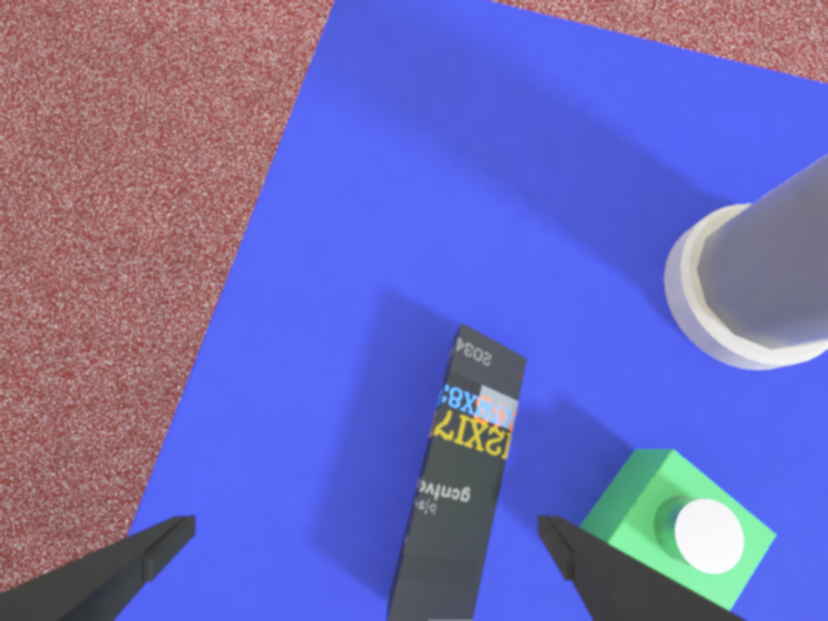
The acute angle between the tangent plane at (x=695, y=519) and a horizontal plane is 0°.
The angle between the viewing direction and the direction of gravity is 16°.
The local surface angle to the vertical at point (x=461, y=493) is 49°.
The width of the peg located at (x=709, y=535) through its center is 3 cm.
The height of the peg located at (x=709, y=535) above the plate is 2 cm.
